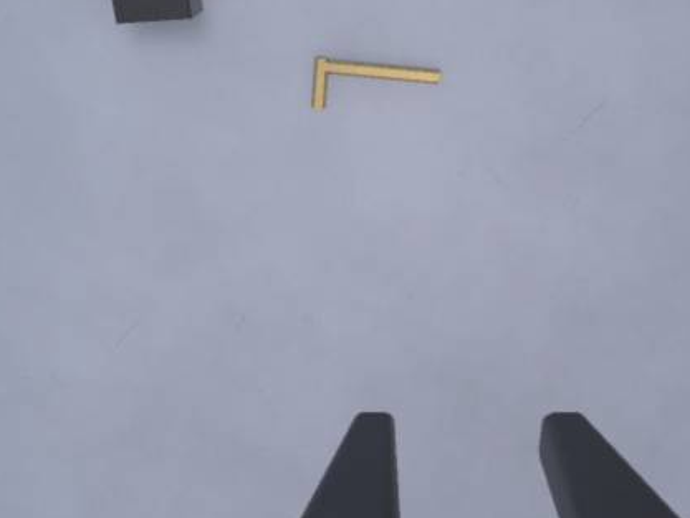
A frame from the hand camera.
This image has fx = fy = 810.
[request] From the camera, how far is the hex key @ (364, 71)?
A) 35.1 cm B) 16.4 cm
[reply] A
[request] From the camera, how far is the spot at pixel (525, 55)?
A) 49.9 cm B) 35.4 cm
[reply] B
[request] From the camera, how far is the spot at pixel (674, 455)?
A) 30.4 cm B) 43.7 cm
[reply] B
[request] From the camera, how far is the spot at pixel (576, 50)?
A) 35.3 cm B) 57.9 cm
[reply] A
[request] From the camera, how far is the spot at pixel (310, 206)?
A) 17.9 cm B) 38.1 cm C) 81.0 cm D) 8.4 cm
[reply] B
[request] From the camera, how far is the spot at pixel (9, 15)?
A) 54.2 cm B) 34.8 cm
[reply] B
